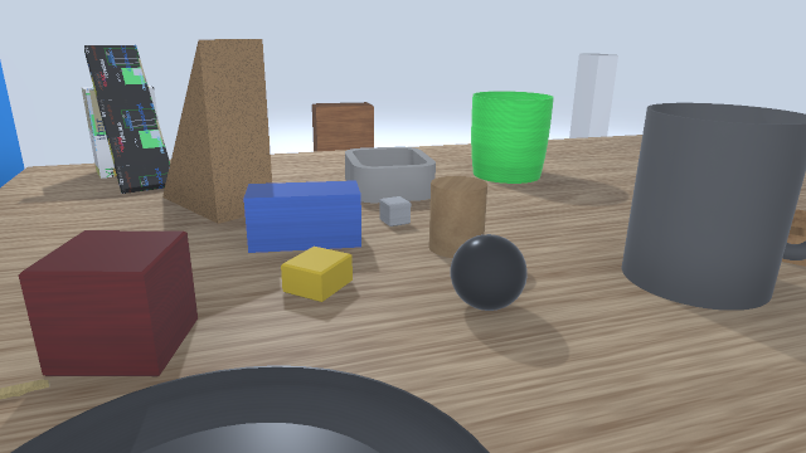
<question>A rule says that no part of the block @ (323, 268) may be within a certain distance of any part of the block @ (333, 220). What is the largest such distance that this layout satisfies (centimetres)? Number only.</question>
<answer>4.0</answer>
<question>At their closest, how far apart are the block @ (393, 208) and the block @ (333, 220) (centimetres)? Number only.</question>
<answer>2.6</answer>
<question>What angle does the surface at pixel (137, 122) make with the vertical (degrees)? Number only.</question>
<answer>39</answer>
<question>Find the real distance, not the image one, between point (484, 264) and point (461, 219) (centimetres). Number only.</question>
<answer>8.7</answer>
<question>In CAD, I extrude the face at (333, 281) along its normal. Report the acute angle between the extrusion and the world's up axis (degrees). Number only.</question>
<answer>90</answer>
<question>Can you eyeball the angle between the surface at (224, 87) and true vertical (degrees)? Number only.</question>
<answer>0</answer>
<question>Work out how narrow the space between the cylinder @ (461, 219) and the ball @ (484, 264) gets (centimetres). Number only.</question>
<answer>4.9</answer>
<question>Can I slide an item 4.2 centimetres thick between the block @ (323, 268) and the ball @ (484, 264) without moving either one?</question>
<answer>Yes</answer>
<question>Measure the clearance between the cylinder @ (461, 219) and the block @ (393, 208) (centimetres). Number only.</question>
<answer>4.0</answer>
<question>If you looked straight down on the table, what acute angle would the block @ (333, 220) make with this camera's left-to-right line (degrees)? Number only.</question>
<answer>10</answer>
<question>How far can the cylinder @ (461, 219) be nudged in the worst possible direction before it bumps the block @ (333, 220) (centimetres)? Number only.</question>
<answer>4.9</answer>
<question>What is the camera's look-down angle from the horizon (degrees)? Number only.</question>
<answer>20</answer>
